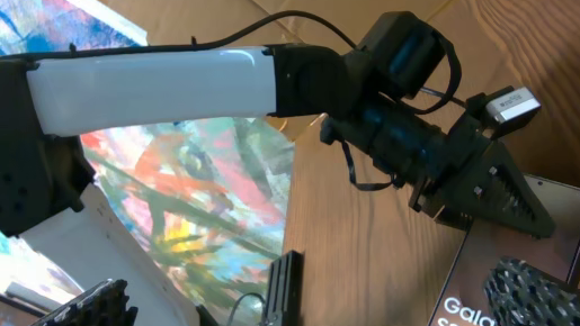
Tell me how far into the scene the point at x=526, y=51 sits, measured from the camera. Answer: 42.6 centimeters
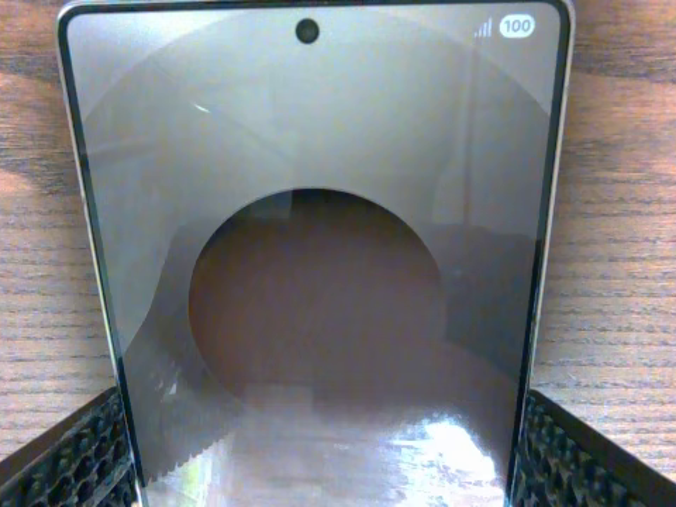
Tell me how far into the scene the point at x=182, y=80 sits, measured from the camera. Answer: 7.3 centimeters
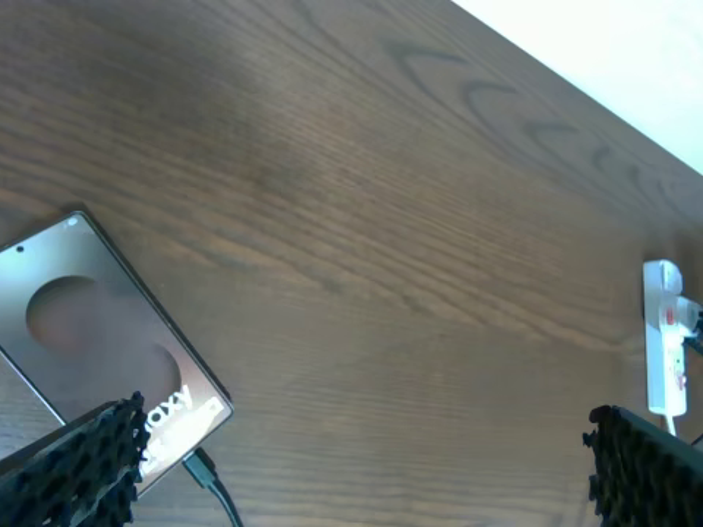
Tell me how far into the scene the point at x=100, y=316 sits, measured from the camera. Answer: 29.4 centimeters
